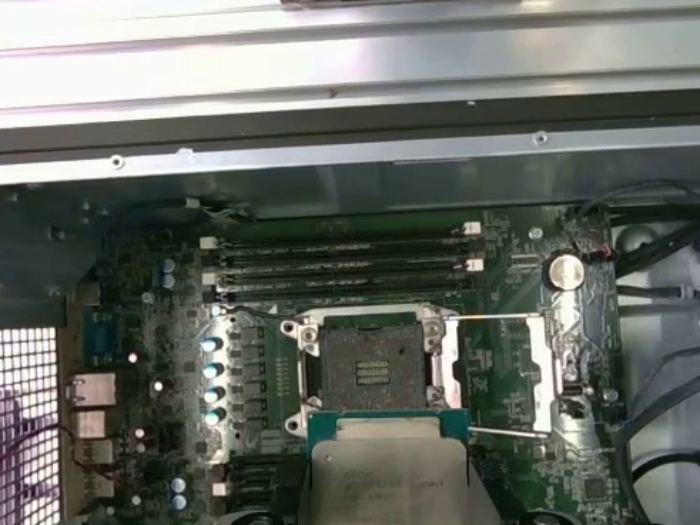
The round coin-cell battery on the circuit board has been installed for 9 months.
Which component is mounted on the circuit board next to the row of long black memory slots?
The processor socket.
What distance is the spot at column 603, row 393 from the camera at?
31.9 cm
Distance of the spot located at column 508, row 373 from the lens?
32.2 cm
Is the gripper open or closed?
Closed around the processor.
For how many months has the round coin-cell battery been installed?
The coin-cell battery has been installed for 9 months.
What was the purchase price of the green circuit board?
The photo cannot show this.
